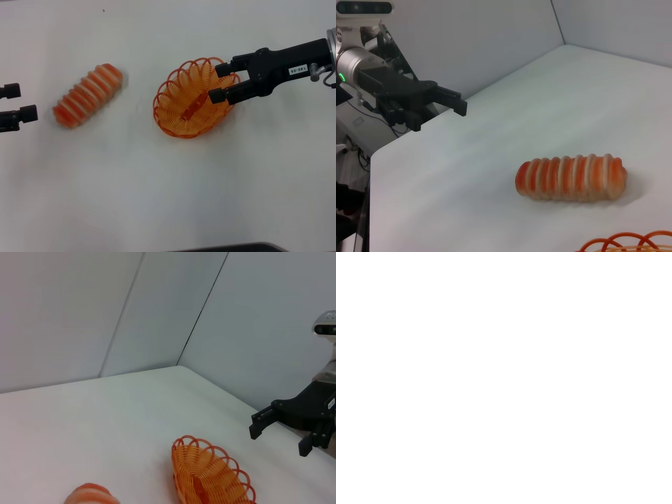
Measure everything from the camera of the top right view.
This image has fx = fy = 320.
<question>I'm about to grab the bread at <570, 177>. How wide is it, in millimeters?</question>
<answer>Something like 56 millimeters.</answer>
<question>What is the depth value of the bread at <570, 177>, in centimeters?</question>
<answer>39.4 centimeters, roughly.</answer>
